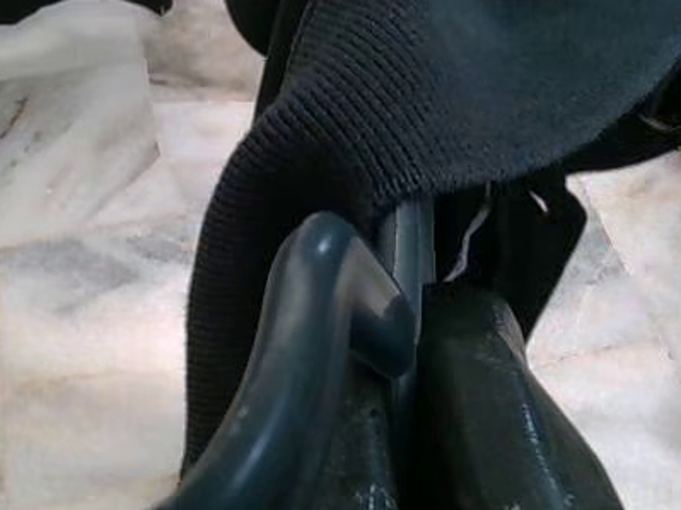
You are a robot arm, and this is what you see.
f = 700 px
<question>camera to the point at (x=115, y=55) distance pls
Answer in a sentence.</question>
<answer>In camera coordinates, the point at (x=115, y=55) has a depth of 115.3 cm.</answer>
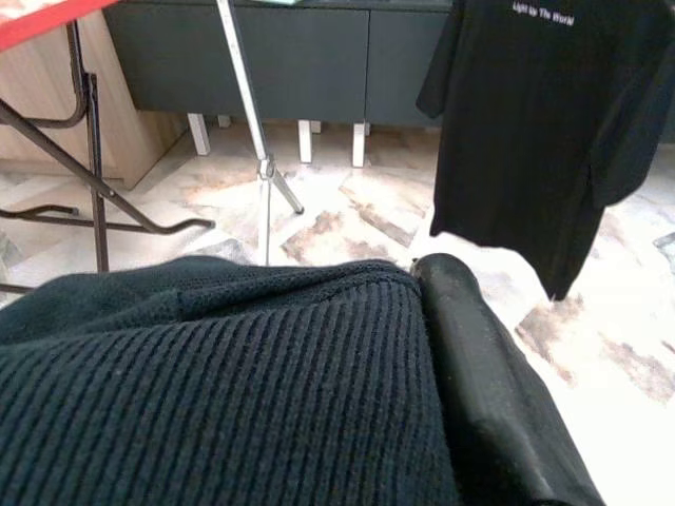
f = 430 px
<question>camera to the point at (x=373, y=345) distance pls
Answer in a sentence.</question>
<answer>In camera coordinates, the point at (x=373, y=345) has a depth of 6.5 cm.</answer>
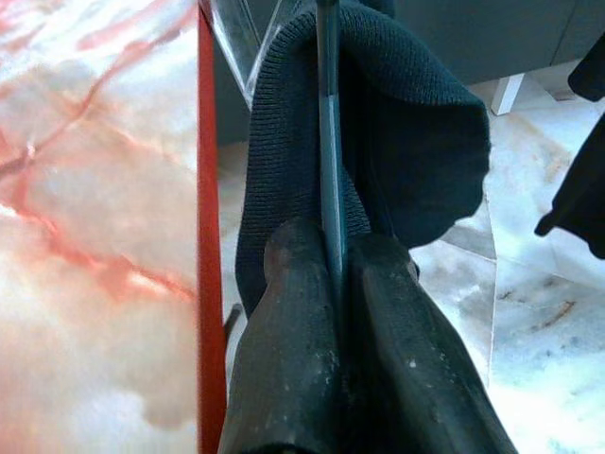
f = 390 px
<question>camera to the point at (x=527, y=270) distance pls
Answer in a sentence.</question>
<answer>In camera coordinates, the point at (x=527, y=270) has a depth of 84.5 cm.</answer>
